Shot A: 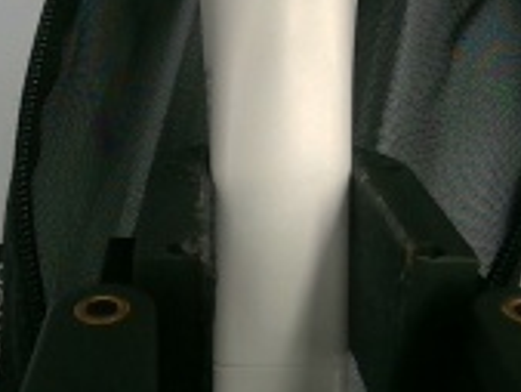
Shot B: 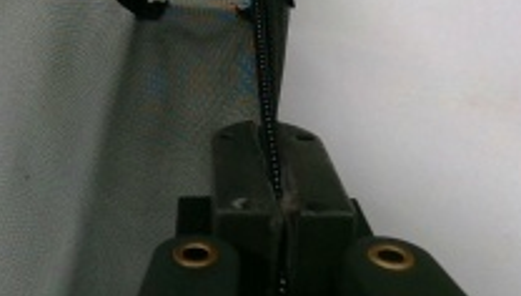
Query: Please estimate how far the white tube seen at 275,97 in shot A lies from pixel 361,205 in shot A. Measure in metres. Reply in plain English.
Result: The estimated distance from pixel 361,205 in shot A to the white tube seen at 275,97 in shot A is 0.019 m.
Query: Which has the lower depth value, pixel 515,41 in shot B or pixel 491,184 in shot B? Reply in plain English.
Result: Of pixel 515,41 in shot B and pixel 491,184 in shot B, the shallower in depth is pixel 491,184 in shot B.
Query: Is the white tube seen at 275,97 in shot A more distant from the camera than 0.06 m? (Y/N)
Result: Y
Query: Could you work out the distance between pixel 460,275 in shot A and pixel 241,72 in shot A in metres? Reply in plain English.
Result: In the real scene, pixel 460,275 in shot A and pixel 241,72 in shot A are separated by 0.041 m, point to point.
